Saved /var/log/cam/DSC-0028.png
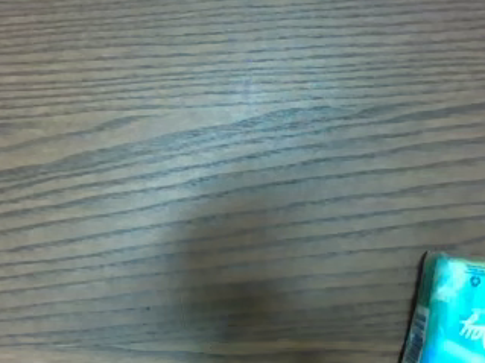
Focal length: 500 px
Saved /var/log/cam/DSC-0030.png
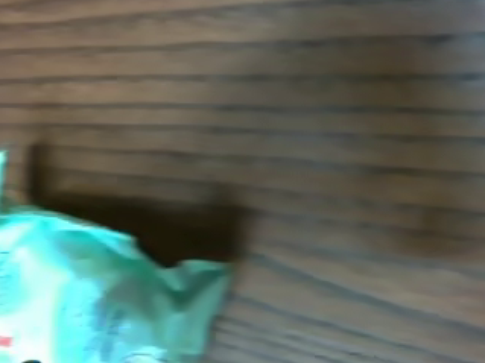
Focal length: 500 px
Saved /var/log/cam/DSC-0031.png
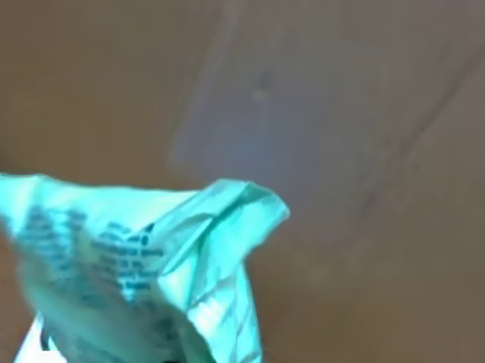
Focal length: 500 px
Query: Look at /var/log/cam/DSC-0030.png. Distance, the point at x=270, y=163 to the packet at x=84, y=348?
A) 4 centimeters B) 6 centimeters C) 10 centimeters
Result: B
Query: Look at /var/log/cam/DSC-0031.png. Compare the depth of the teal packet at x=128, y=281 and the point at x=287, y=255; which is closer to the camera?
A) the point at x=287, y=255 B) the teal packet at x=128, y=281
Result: B
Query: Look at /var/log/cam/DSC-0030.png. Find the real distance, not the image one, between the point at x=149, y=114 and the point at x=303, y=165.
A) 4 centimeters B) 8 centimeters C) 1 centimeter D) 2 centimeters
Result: A
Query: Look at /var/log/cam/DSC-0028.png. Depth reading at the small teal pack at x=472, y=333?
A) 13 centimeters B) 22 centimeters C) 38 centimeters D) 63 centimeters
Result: B
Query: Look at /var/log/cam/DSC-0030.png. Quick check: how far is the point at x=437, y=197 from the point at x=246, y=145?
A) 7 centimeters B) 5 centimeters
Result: B
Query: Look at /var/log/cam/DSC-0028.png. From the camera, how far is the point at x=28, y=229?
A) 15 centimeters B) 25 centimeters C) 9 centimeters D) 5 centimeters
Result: B
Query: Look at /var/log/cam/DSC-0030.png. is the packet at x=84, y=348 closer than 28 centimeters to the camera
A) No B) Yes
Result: B
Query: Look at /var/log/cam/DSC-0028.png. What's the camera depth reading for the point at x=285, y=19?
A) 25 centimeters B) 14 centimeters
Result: A
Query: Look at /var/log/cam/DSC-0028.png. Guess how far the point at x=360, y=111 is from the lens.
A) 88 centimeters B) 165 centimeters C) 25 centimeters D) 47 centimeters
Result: C
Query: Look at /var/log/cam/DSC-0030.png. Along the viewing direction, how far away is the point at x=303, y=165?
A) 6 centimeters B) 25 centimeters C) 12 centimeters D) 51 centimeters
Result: C
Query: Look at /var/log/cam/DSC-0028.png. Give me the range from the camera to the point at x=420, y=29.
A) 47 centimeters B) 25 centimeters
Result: B
